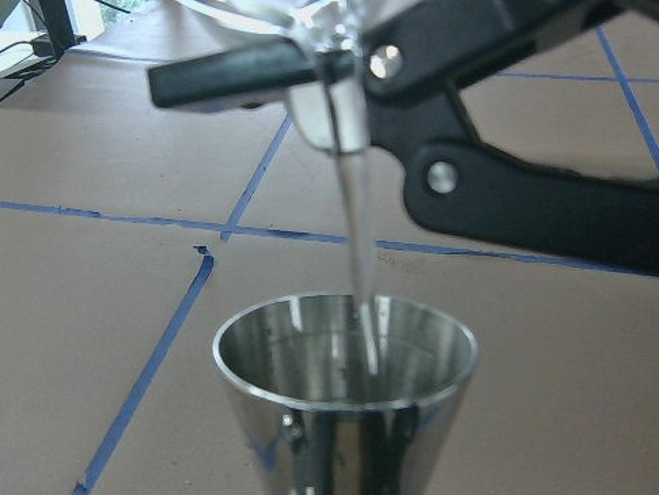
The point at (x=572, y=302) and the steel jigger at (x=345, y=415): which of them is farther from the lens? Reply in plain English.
Of the point at (x=572, y=302) and the steel jigger at (x=345, y=415), the more distant from the viewpoint is the point at (x=572, y=302).
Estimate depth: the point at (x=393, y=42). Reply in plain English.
The z-distance from the camera to the point at (x=393, y=42) is 11.7 cm.
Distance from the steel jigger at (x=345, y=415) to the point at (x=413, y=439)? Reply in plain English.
Measured in 3D, the distance from the point at (x=413, y=439) to the steel jigger at (x=345, y=415) is 2.1 cm.
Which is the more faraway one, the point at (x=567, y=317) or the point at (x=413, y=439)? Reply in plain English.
Depth comparison of the point at (x=567, y=317) and the point at (x=413, y=439): the farther is the point at (x=567, y=317).
